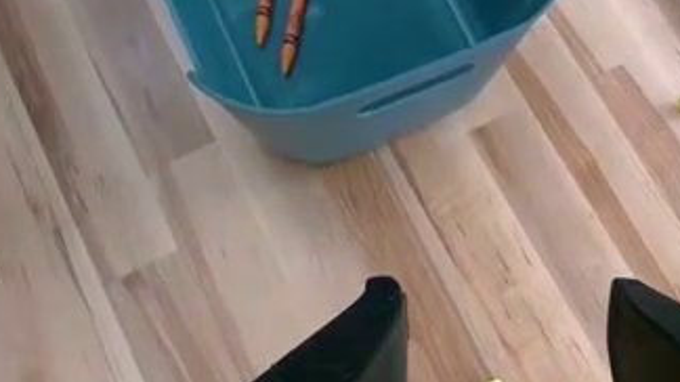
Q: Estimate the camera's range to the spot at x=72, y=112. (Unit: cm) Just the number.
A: 42.6
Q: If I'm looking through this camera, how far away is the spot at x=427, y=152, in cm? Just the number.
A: 40.7
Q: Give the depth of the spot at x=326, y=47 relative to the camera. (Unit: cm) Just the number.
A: 42.8
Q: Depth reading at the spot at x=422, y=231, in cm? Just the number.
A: 39.4
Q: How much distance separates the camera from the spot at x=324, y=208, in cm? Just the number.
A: 40.1
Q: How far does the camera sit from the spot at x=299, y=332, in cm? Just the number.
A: 38.2
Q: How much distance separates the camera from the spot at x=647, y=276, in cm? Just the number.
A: 37.8
